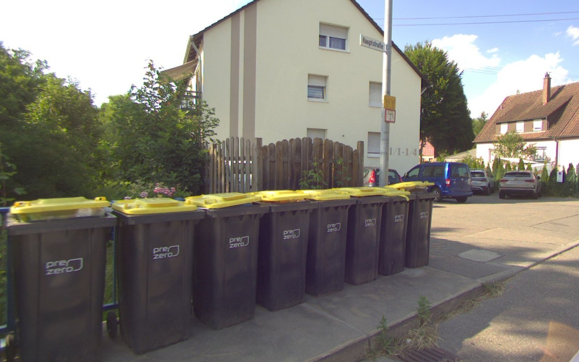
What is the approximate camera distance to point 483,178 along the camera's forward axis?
863 inches

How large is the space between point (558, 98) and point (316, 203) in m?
40.8

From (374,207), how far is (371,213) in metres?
0.08

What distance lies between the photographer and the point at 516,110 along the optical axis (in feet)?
123

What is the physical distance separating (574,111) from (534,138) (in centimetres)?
375

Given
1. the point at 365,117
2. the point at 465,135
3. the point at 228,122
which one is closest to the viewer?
the point at 228,122

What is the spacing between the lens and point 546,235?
24.6ft

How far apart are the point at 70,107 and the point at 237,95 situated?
9.98 meters

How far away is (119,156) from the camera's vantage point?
28.4 ft

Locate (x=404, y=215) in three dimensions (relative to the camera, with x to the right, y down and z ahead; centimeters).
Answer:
(151, 44, 467)

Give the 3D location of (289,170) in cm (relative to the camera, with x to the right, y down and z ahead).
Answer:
(0, -15, 528)

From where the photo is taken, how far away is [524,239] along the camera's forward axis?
7102mm

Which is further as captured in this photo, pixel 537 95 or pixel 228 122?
pixel 537 95

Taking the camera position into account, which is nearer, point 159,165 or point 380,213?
point 380,213

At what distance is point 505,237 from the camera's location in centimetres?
724

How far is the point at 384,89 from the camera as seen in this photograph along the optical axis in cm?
571

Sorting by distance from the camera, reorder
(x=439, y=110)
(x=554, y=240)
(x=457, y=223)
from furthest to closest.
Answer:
(x=439, y=110), (x=457, y=223), (x=554, y=240)

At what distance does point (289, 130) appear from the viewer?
17.9m

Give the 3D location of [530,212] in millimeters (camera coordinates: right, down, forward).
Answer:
(7410, 933, 10813)

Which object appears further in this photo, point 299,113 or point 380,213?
point 299,113

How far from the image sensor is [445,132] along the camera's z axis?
5029cm

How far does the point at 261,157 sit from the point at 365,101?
15.4 meters

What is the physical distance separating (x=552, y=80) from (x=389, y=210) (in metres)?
40.4
